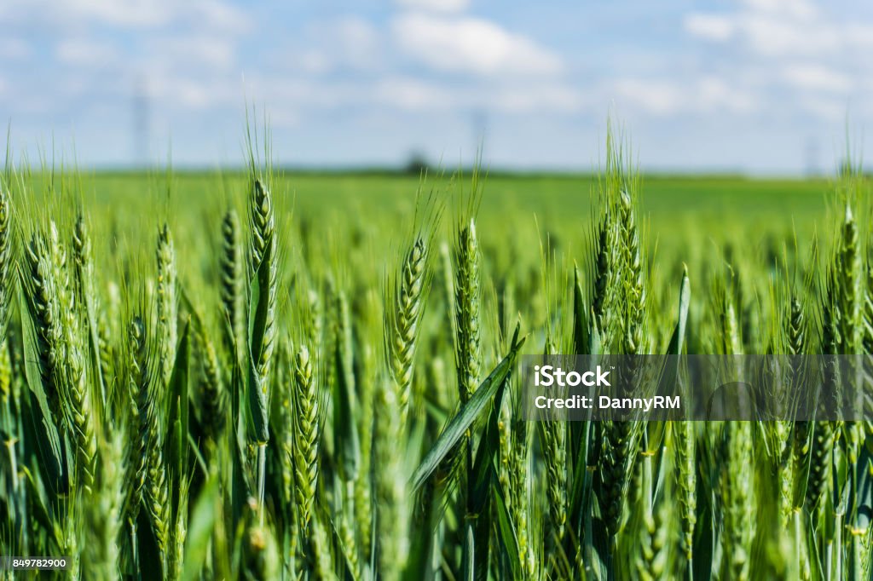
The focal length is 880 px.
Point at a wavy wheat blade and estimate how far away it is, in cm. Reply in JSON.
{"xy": [465, 415], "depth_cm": 49.1}
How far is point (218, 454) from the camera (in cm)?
53.1
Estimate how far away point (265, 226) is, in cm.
50.2
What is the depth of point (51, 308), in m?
0.498
